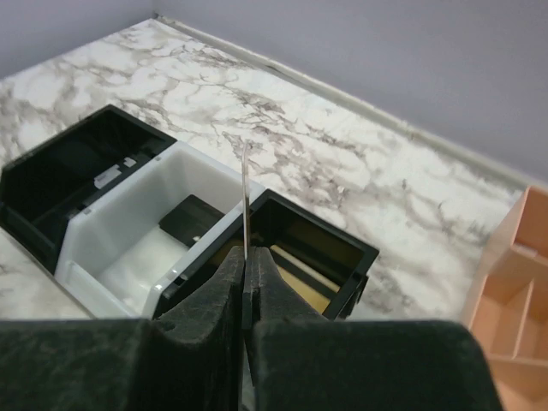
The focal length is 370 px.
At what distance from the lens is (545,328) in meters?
0.316

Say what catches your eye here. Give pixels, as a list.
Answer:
- gold card [245, 184]

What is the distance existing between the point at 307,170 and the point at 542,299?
28.1 cm

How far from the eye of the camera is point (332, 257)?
1.144 feet

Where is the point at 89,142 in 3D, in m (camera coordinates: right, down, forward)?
(-0.222, -0.076, 0.441)

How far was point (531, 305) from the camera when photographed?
32.5 cm

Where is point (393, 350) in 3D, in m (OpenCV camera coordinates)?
(0.010, 0.013, 0.032)

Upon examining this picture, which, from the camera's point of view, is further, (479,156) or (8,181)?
(479,156)

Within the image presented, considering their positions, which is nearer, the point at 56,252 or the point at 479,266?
the point at 56,252

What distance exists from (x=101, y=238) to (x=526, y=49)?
0.493 metres

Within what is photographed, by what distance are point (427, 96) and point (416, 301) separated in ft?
0.984

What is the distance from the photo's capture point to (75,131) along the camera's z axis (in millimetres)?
419

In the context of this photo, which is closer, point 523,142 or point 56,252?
point 56,252

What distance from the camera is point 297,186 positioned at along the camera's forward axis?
469 millimetres

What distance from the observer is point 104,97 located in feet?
1.957

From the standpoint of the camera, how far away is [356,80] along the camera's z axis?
0.585 meters

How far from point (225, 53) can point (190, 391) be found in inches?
27.93

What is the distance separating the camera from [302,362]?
0.103ft
